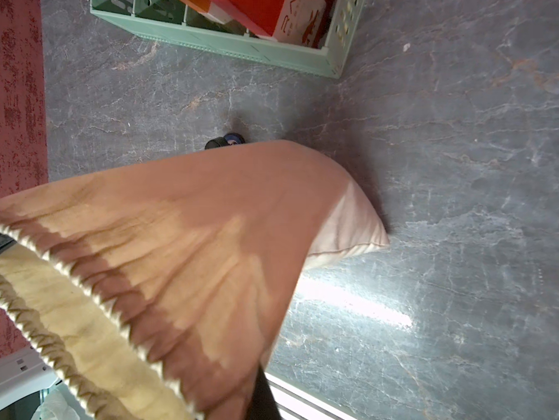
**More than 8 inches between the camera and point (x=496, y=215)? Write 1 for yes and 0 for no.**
1

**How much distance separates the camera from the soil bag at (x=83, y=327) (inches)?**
4.8

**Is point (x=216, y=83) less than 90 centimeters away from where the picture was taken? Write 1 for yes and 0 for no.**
1

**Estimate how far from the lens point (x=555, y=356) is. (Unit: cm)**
32.1

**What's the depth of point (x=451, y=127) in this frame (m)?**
0.317

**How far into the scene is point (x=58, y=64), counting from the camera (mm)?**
489

